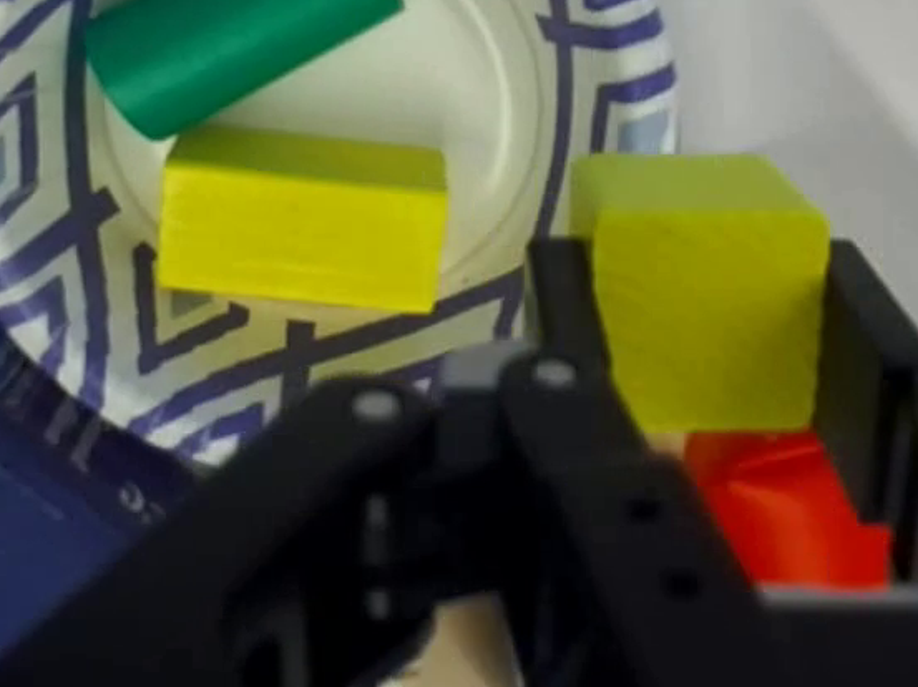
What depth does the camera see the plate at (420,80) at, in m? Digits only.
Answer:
0.281
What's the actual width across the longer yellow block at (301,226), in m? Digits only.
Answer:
0.038
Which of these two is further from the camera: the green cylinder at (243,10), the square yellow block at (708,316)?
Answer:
green cylinder
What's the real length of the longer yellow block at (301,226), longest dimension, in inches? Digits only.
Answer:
2.4
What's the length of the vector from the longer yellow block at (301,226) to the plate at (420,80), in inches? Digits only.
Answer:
1.8
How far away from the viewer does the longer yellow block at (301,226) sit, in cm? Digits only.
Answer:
26.4
